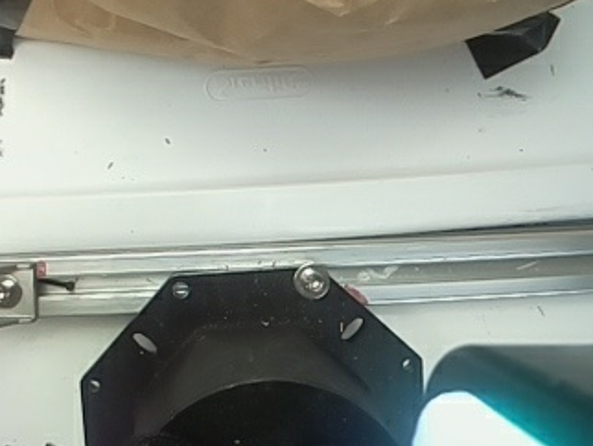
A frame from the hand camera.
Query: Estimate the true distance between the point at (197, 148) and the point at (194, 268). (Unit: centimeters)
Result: 5.8 cm
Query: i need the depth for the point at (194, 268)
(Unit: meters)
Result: 0.292 m
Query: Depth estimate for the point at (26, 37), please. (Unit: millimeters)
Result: 276 mm
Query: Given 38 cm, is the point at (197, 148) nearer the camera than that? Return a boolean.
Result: true
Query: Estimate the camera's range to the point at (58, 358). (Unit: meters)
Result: 0.288 m
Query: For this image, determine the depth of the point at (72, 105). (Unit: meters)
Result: 0.280 m
